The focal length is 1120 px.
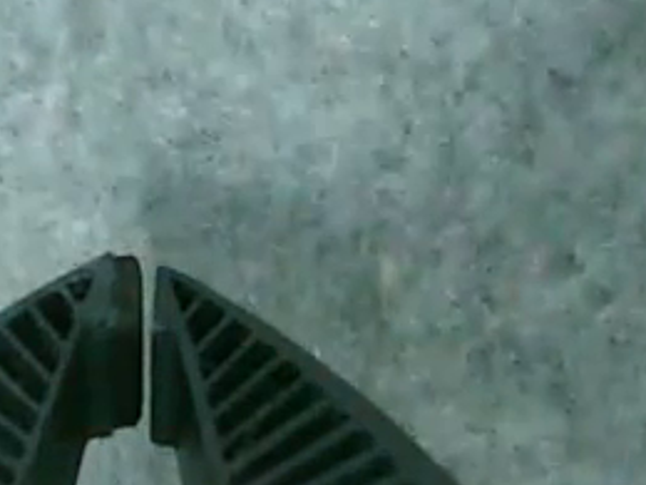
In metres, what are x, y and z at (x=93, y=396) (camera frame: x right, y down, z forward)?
(-0.024, 0.016, 0.118)

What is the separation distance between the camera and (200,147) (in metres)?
0.14

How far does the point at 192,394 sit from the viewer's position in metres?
0.11

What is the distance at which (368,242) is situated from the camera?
0.14m

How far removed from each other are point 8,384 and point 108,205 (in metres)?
0.04

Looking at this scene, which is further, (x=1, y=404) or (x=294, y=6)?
(x=294, y=6)

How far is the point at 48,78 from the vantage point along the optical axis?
138 mm

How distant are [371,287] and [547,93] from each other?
3.3 centimetres

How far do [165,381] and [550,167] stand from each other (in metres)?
0.06

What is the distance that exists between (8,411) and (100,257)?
0.091ft

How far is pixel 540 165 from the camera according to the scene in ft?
0.47

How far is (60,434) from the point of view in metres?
0.11

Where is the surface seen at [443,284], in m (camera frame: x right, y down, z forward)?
(0.015, 0.005, 0.141)

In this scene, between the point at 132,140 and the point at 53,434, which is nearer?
the point at 53,434

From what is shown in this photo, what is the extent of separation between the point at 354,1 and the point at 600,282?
0.05 metres

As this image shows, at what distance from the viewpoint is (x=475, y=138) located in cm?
14.1

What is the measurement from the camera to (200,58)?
0.456 feet

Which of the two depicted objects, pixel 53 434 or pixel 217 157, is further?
pixel 217 157

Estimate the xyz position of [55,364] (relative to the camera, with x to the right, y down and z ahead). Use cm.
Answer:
(-2.7, 1.2, 11.4)

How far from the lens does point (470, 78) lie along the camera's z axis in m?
0.14
